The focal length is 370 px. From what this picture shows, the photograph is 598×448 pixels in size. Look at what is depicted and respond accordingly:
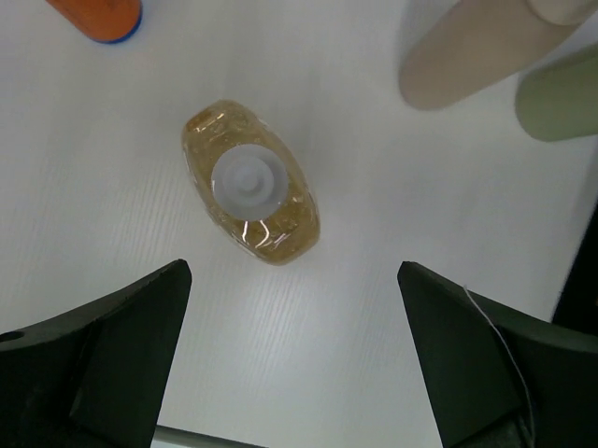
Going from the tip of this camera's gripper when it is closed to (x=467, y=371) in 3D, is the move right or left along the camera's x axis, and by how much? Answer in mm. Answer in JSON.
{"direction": "right", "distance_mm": 45}

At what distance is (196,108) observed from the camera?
30.6 centimetres

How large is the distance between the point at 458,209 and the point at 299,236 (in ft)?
0.709

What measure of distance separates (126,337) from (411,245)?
28.1cm

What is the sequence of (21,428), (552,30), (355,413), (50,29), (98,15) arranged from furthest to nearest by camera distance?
1. (355,413)
2. (50,29)
3. (98,15)
4. (552,30)
5. (21,428)

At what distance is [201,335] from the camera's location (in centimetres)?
32.2

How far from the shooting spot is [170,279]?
12.8 centimetres

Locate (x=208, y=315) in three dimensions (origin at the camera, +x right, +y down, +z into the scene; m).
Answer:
(-0.081, 0.077, 0.321)

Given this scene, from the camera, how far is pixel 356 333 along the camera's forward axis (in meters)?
0.336

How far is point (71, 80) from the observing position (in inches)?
11.58

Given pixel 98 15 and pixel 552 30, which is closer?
pixel 552 30

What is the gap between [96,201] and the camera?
304 mm

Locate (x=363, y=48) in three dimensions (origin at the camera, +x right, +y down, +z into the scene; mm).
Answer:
(55, -157, 316)

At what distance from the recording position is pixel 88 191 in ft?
0.992

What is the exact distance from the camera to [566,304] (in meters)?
0.353

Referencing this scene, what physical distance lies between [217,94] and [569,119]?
283 millimetres

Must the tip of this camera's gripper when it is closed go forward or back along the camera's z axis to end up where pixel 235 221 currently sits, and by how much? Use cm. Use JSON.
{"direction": "forward", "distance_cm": 2.1}

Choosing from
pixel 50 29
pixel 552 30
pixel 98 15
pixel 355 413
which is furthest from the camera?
pixel 355 413

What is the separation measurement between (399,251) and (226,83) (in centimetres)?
21.2

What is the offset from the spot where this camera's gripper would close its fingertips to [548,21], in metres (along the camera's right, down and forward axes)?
(0.127, -0.123, 0.032)

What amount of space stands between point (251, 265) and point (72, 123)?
0.189 m

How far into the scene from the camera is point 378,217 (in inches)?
12.98

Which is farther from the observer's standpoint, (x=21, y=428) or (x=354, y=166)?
(x=354, y=166)

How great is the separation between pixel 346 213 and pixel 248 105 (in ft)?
0.415

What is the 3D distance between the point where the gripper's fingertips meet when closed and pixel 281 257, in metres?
0.037

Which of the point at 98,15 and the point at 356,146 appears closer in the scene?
the point at 98,15

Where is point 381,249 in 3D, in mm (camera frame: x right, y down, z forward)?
(74, 20, 332)
